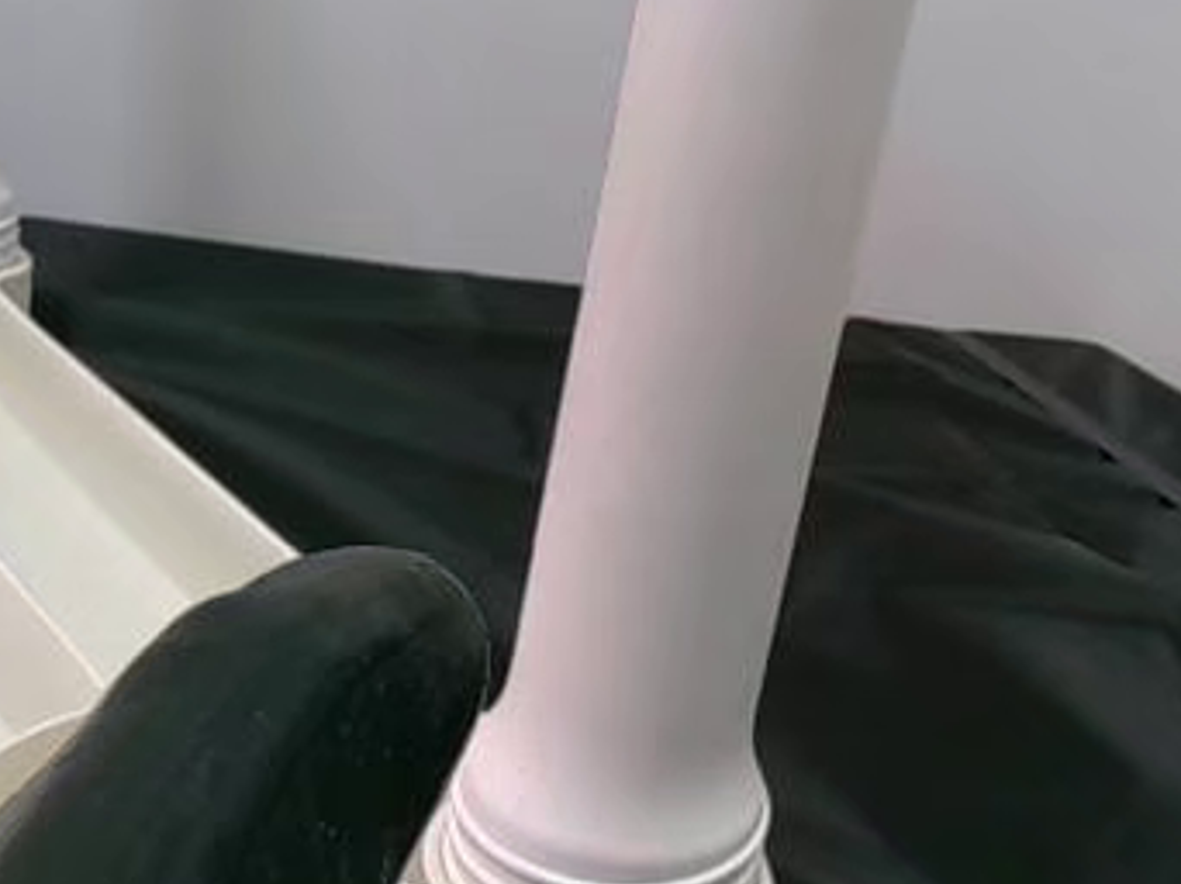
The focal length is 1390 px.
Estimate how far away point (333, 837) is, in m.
0.073
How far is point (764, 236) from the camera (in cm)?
18.0
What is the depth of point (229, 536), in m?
0.312
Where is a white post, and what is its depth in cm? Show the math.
Pixel: (609, 802)
Edges: (593, 269), (842, 325)
Span in the image = √((842 - 593)² + (325 - 269)²) = 255 px
Physical span ≈ 3.5 cm
Distance = focal length × physical span / span in the image = 1390 × 3.5 / 255 = 19.1 cm
